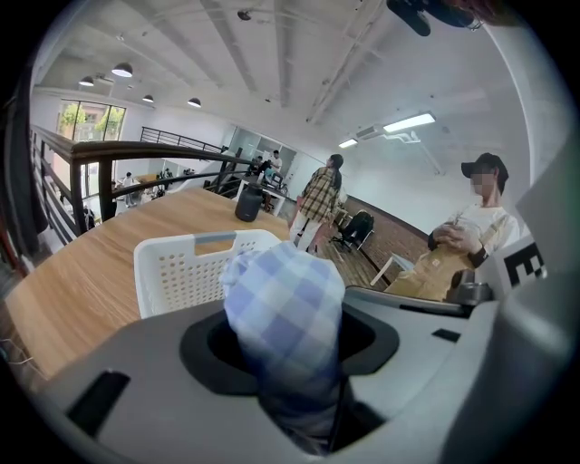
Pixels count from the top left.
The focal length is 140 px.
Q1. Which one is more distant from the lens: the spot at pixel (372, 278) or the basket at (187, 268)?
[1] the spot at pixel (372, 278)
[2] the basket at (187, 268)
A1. [1] the spot at pixel (372, 278)

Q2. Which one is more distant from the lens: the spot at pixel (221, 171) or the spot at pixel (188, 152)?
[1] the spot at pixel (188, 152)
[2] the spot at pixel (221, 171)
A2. [2] the spot at pixel (221, 171)

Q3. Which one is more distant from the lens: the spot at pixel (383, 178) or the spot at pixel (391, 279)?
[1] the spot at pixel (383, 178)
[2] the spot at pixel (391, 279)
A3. [1] the spot at pixel (383, 178)

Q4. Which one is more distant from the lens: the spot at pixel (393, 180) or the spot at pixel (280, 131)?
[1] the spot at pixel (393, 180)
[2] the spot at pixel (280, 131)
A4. [2] the spot at pixel (280, 131)

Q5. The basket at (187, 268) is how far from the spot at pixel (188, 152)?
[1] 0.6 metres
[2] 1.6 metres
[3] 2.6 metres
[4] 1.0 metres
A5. [4] 1.0 metres

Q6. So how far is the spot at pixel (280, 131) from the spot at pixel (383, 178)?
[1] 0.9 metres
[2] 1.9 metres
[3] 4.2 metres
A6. [3] 4.2 metres

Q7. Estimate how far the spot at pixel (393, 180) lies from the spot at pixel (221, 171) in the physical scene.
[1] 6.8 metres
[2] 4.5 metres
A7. [2] 4.5 metres

